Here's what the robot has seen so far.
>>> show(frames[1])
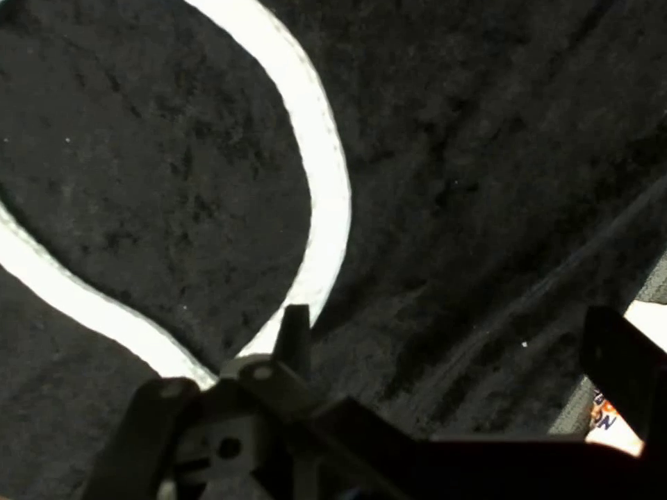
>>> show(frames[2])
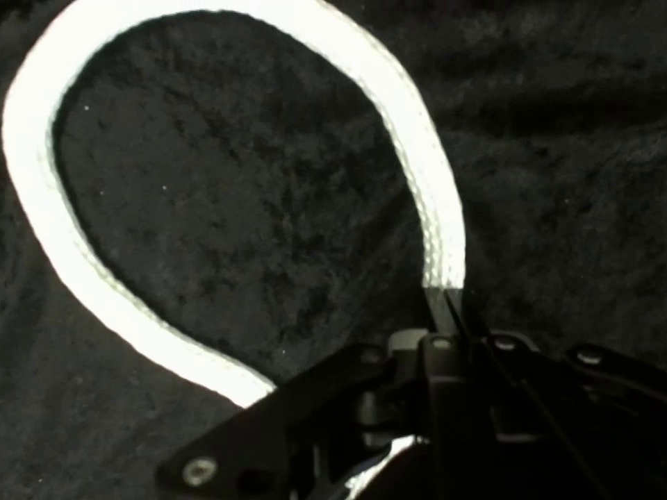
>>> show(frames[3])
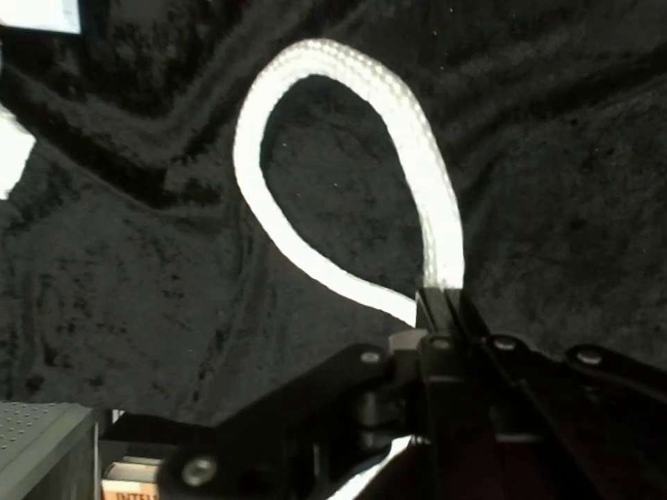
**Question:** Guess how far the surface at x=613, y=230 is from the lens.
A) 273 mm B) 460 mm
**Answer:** A

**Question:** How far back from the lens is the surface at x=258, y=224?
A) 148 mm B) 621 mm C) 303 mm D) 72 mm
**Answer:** C

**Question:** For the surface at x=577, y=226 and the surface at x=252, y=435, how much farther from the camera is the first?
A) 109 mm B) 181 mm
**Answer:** B

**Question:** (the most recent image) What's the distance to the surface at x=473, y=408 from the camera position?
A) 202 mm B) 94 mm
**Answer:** B

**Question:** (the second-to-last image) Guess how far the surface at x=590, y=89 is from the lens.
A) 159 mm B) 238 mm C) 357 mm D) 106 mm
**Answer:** A

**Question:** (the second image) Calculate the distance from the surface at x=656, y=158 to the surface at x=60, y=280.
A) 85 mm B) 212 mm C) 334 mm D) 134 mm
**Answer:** B

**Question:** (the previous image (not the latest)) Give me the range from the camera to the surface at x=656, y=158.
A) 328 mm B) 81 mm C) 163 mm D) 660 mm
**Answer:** C

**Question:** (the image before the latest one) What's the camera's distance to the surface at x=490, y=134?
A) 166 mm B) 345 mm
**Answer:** A

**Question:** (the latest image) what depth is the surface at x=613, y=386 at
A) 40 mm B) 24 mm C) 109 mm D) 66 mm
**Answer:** C

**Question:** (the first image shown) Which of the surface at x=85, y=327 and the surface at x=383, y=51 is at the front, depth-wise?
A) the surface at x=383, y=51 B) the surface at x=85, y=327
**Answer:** A

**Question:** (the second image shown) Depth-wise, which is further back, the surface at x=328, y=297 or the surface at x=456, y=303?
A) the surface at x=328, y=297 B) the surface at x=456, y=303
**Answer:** A

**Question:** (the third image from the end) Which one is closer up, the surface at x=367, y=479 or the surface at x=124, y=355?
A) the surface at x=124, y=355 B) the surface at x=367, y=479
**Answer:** B

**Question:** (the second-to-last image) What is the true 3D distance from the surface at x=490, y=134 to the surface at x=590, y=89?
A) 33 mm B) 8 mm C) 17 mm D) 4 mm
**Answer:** A

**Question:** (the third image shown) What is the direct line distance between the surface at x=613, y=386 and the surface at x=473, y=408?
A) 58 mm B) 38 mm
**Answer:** B

